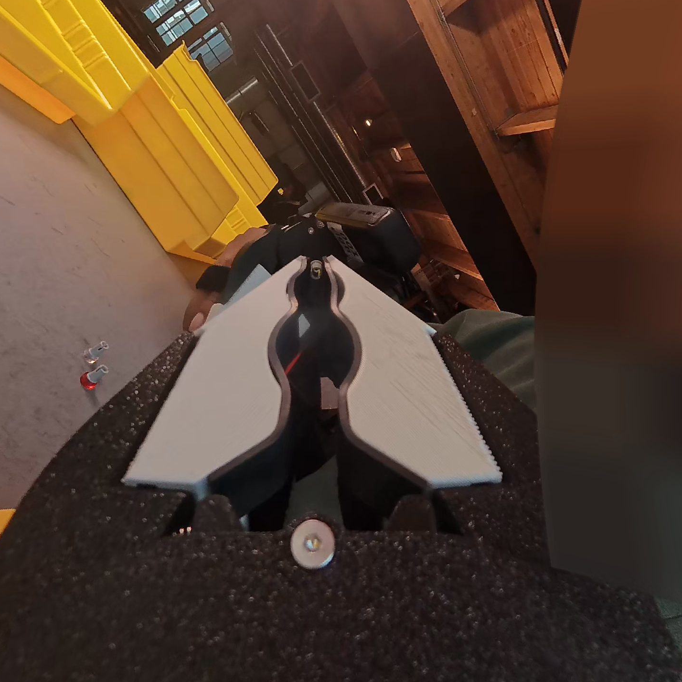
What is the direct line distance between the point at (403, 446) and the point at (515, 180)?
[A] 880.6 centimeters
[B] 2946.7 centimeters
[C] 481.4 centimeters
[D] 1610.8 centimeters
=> C
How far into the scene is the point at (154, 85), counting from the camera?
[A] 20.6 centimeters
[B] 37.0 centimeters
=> B
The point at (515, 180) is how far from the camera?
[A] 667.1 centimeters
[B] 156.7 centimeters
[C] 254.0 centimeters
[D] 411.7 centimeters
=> D
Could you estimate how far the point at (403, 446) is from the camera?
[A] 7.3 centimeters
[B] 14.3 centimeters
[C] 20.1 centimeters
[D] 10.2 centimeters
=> A
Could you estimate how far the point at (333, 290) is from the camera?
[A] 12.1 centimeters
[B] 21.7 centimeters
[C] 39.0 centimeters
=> A
